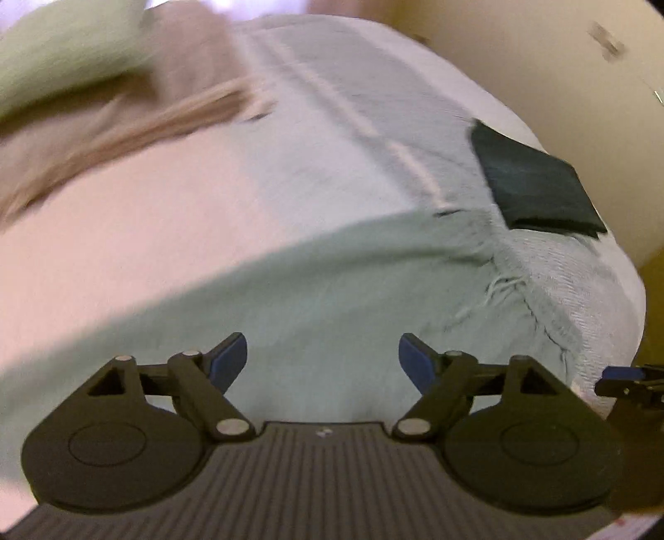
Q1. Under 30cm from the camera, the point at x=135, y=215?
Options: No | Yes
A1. No

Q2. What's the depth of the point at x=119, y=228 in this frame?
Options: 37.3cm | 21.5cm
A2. 37.3cm

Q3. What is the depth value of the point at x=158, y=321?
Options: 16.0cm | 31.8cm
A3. 31.8cm

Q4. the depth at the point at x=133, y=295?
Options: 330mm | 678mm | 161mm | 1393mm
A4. 330mm

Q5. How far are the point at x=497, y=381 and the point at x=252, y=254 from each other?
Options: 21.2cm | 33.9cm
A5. 33.9cm

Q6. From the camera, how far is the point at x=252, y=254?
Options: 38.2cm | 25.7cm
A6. 38.2cm

